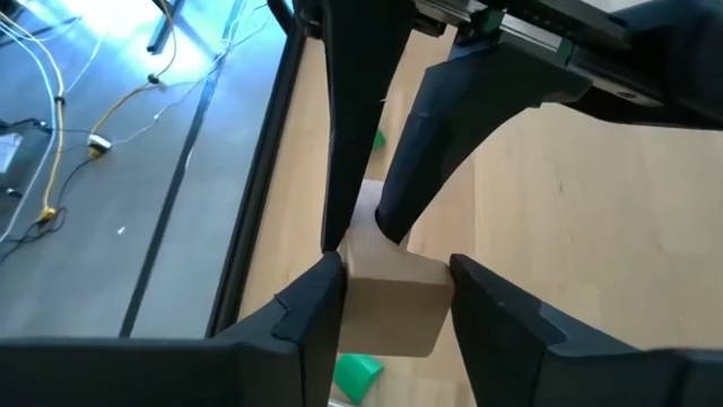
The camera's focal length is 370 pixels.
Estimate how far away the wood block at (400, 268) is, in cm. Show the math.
Physical size ≈ 2.9 cm
Opposite edges: (347, 268), (447, 268)
Size in the image = 447 - 347 = 100 px
Depth = focal length · physical size / size in the image = 370 · 2.9 / 100 = 10.7 cm
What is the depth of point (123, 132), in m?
2.299
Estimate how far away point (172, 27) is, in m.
2.696
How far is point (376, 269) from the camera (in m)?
0.101
